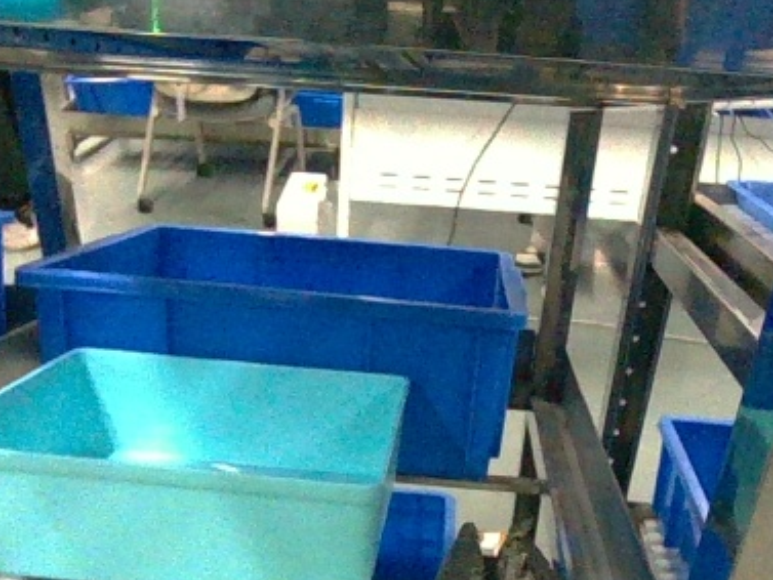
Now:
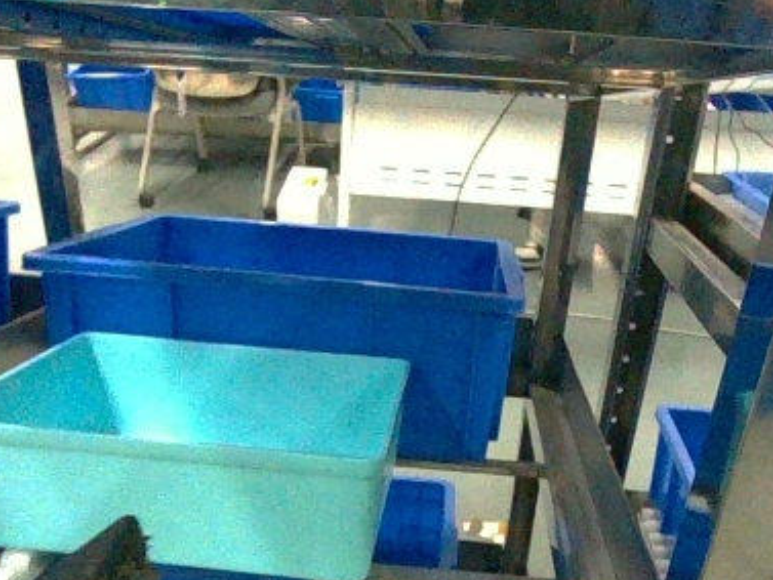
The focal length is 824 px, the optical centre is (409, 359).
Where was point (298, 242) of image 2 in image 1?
[296, 254]
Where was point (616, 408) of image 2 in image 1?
[619, 421]
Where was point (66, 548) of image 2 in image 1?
[54, 574]
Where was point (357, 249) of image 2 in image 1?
[356, 261]
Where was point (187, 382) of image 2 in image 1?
[182, 400]
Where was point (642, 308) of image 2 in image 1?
[646, 319]
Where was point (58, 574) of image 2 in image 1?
on the gripper
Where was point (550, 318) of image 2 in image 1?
[552, 329]
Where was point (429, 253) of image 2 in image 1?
[429, 264]
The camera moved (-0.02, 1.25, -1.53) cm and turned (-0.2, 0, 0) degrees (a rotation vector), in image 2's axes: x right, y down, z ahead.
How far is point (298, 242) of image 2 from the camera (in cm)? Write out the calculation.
Match in image 1: (296, 254)
Lens distortion: small
With the camera's turn undone = (296, 254) rotated by (0.2, 0, 0) degrees = (296, 251)
Shift in y = 251 − 242 = 9 px, too small to triangulate
Depth ≈ 109.8 cm
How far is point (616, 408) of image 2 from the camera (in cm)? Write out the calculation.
Match in image 1: (619, 421)
Lens distortion: small
With the camera's turn undone = (619, 421) rotated by (0.2, 0, 0) degrees = (619, 418)
Shift in y = 418 − 408 = 10 px
Pixels from centre = 418 − 359 = 59 px
Depth = (focal length × move down − pixels from centre × move ahead) ÷ shift = (824 × 1.25 − 59 × (-1.53)) ÷ 10 = (1030 − (-90.27)) ÷ 10 = 1120.27 ÷ 10 = 112.0 cm
